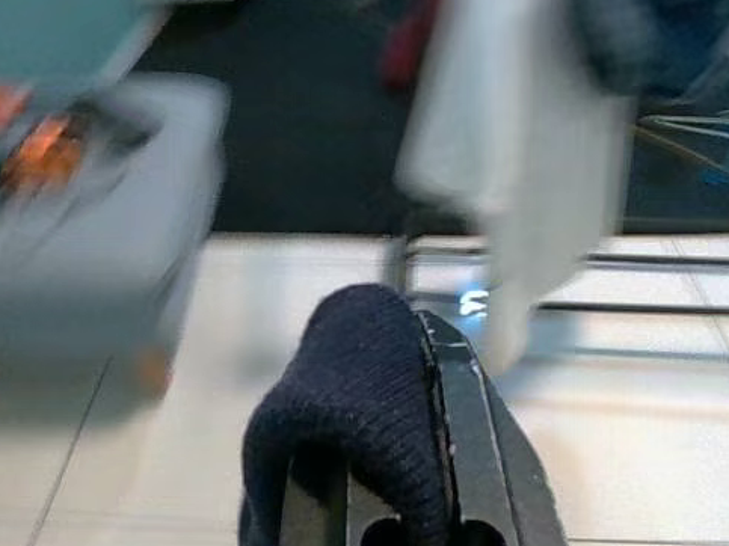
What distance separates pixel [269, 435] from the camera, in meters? 0.076 m or so.
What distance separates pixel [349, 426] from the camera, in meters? 0.070 m or so.
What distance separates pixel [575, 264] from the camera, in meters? 0.869 m or so.
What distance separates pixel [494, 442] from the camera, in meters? 0.076 m or so.
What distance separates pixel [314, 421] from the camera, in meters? 0.071 m or so.
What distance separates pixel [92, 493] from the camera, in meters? 0.997 m or so.
